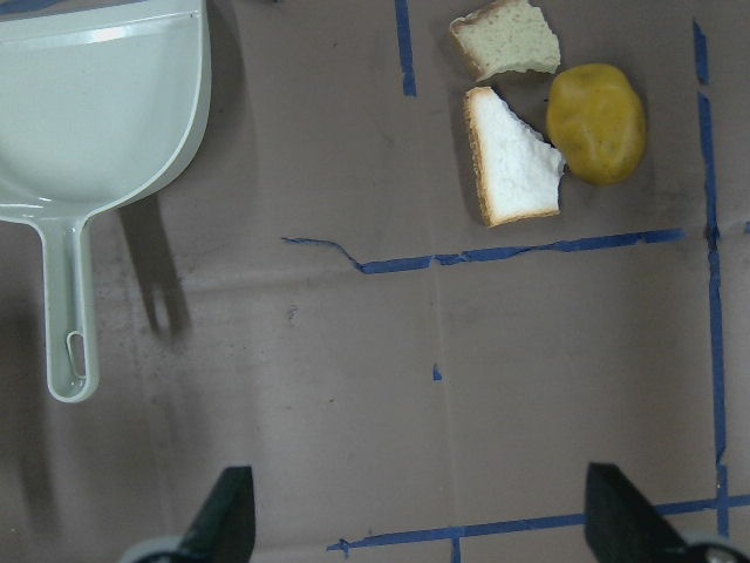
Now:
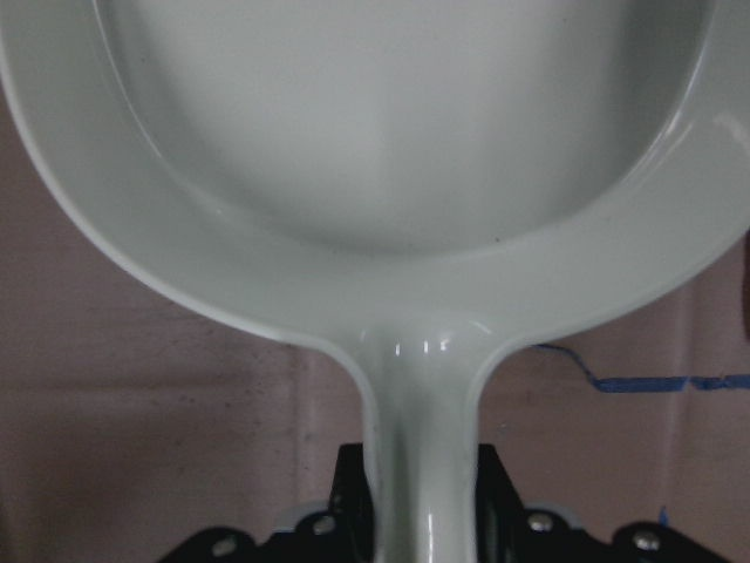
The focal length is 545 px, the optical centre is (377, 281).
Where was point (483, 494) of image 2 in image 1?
on the gripper
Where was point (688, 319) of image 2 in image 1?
[422, 210]
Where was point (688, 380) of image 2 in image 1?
[432, 258]
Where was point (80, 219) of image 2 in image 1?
out of view
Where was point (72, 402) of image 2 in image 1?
out of view
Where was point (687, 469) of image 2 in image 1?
[446, 332]
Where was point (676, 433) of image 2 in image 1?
[431, 303]
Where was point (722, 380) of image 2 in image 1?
[460, 256]
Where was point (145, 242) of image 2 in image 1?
out of view
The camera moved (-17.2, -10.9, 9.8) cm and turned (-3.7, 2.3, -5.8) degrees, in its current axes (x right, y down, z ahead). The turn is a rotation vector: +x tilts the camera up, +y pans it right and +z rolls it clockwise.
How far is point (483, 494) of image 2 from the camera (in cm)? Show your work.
In image 1: it moves with the camera, so can't triangulate
Estimated depth ≈ 13.2 cm
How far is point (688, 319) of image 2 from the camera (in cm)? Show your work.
In image 1: (422, 210)
Lens distortion: small
Corrected for the turn = (422, 210) rotated by (3.7, -2.3, 5.8) degrees = (409, 178)
Shift in x = 409 − 688 = -279 px
Pixels from centre = 409 − 377 = 32 px
Depth = (focal length × move right − pixels from centre × move ahead) ÷ shift = (545 × (-17.2) − 32 × 9.8) ÷ (-279) = (-9374 − 313.6) ÷ (-279) = -9687.6 ÷ (-279) = 34.7 cm
